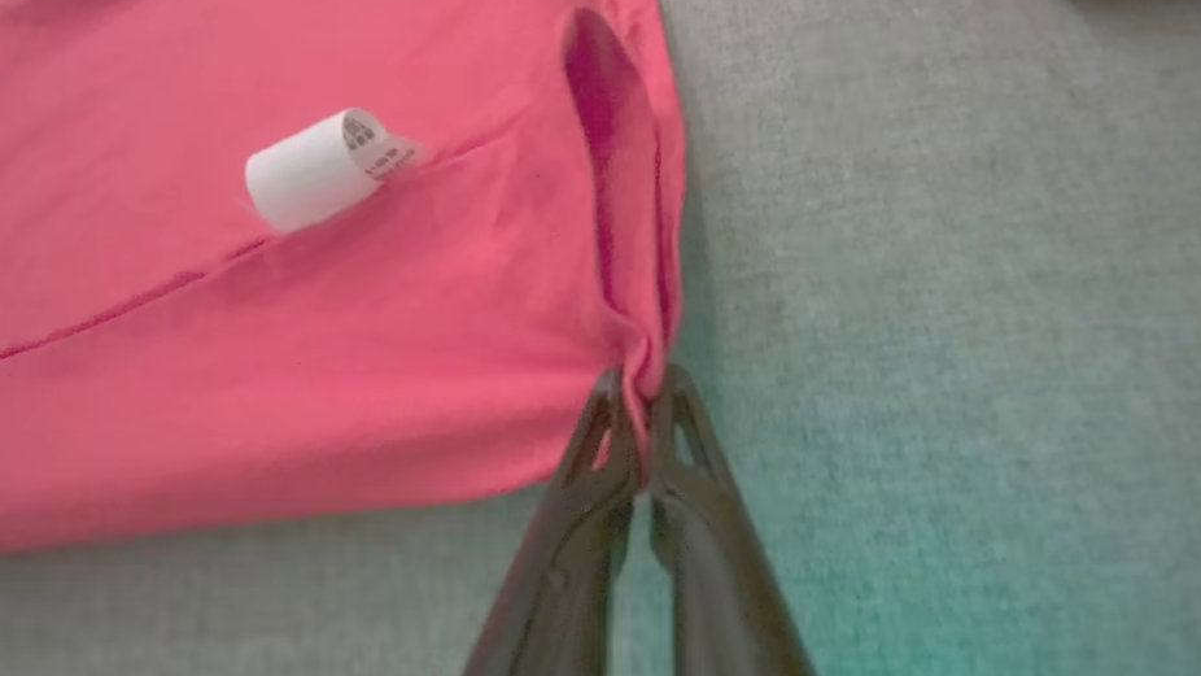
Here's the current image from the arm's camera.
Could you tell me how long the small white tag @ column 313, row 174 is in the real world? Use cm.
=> Around 3.5 cm, longest side.
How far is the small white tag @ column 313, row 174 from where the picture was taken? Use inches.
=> 5.7 in from the camera.
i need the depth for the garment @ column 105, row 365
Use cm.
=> It's 16.1 cm away.
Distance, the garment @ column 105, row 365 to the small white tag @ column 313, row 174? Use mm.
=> Best guess: 79 mm.
